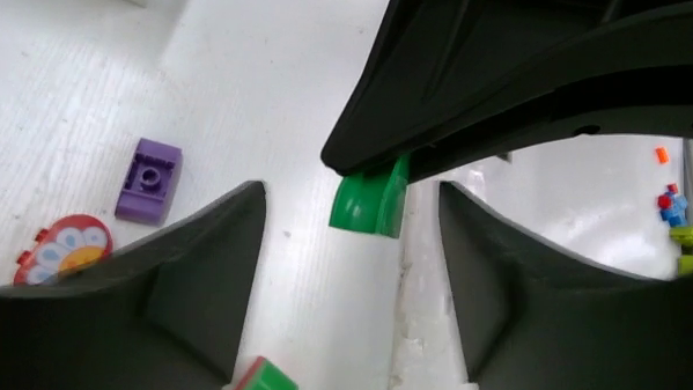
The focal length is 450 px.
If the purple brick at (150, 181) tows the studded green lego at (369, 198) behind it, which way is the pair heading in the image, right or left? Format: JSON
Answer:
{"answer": "left"}
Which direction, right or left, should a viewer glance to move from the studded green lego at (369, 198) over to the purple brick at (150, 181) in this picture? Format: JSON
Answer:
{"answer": "left"}
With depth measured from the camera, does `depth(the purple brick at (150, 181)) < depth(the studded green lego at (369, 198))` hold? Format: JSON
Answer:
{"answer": "no"}
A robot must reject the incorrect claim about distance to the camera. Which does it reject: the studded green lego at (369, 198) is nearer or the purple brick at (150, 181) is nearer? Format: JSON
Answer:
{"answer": "the purple brick is nearer"}
